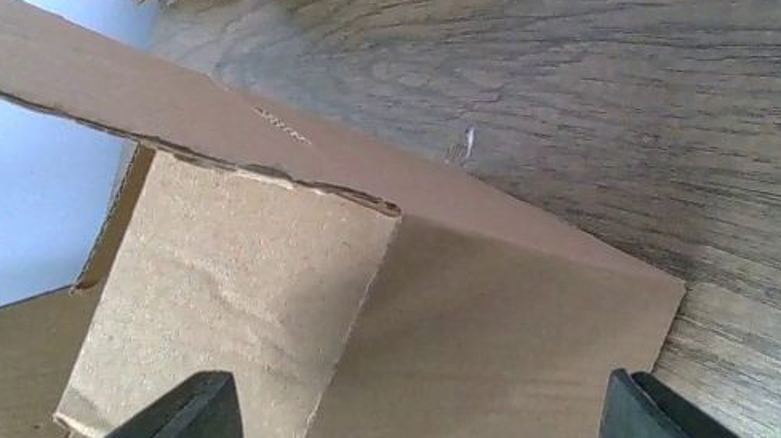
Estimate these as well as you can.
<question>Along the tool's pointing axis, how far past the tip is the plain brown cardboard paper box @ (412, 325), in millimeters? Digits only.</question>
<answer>12</answer>
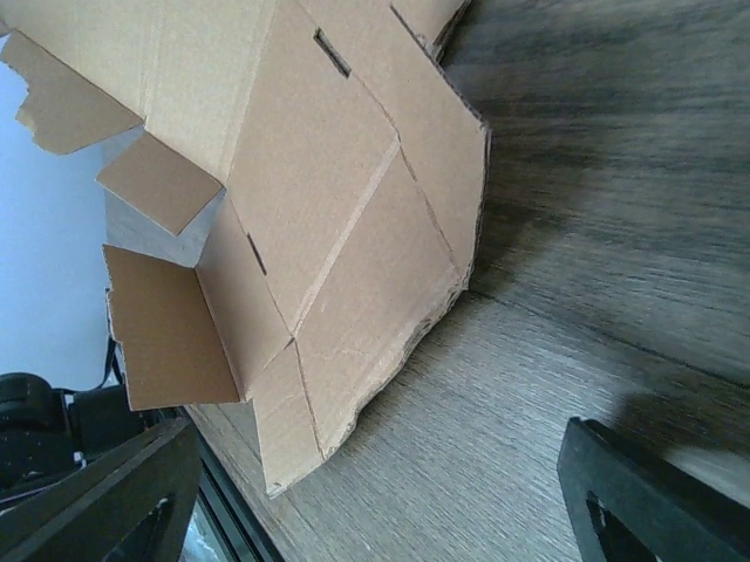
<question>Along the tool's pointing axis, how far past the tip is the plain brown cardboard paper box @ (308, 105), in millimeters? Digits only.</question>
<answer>120</answer>
